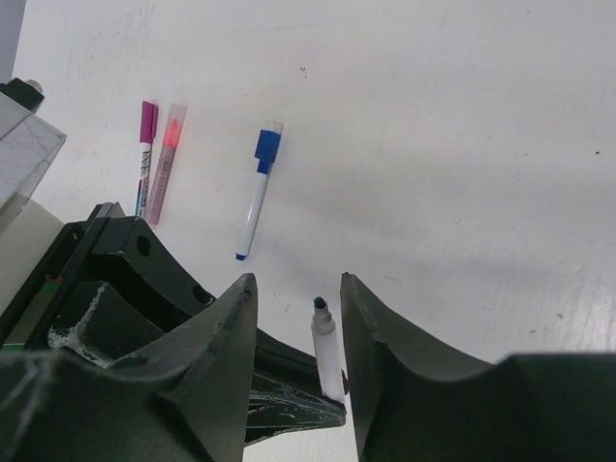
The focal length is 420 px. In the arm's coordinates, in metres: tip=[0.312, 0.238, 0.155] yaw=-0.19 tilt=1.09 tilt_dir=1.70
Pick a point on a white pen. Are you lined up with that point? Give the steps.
White pen: pixel (327, 352)
Going straight down, the gripper lands at: (414, 284)
Error right in the image ≈ 0.002 m
Error up in the image ≈ -0.026 m
Image right, in the arm's axes = (cos(yaw), sin(yaw)) = (cos(-0.19), sin(-0.19)) = (0.982, -0.189)
Image up, in the arm's axes = (-sin(yaw), cos(yaw)) = (0.189, 0.982)
Move = error right × image right + error up × image up = 0.002 × (0.982, -0.189) + (-0.026) × (0.189, 0.982) = (-0.003, -0.026) m
New position = tip + move = (0.312, 0.238) + (-0.003, -0.026) = (0.309, 0.212) m
Length of the move = √((-0.003)² + (-0.026)²) = 0.026 m
Lined up (within 0.02 m)? 0.026 ≥ 0.02, so no
